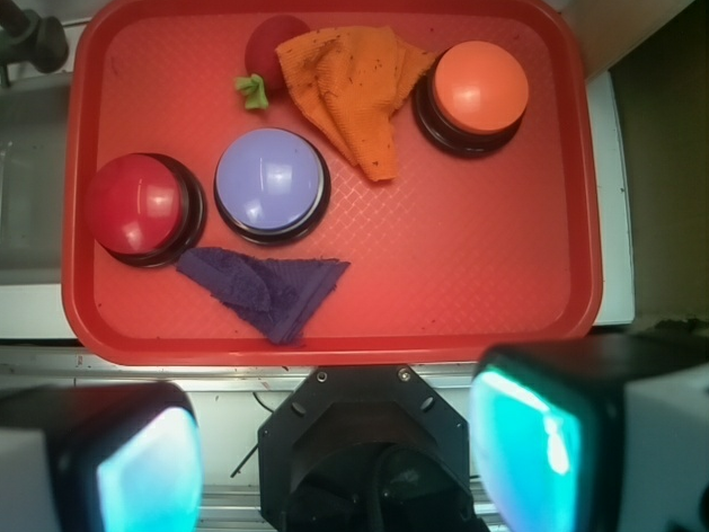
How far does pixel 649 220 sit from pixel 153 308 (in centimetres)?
40.4

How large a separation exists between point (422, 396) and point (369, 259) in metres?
0.109

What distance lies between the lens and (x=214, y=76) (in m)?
0.295

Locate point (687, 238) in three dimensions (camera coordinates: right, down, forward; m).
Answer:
(0.245, -0.021, 0.261)

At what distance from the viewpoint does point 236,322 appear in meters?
0.283

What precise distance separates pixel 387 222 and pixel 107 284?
0.226m

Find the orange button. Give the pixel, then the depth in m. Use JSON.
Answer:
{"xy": [480, 88], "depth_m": 0.265}

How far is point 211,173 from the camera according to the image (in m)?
0.290

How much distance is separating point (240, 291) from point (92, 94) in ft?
0.680

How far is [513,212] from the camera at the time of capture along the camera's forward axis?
302 mm

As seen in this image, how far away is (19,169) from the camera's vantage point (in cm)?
28.7

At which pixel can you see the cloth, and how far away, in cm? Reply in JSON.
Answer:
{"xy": [352, 92], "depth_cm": 26.9}

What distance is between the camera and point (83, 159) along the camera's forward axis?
0.275 metres

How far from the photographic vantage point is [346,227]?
0.948 feet

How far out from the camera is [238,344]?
0.277 m

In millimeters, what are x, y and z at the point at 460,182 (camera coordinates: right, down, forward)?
(84, -67, 299)
